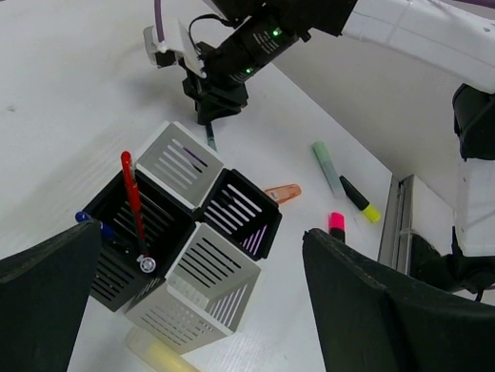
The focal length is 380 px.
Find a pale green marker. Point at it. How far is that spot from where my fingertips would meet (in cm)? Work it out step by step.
Where the fingertips would meet: at (198, 233), depth ≈ 14.9 cm
Pale green marker: at (321, 152), depth ≈ 70.4 cm
Ahead = object depth − fingertip depth = 70.4 − 14.9 = 55.5 cm
Right of the fingertips ≈ 20.8 cm
Down from the fingertips ≈ -9.0 cm
Distance = √(ahead² + right² + down²) = √(55.5² + 20.8² + (-9.0)²) = 59.9 cm
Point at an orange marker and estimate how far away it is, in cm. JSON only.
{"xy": [285, 193], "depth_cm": 59.2}
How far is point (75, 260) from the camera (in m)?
0.126
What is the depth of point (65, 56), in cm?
51.9
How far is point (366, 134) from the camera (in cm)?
87.7
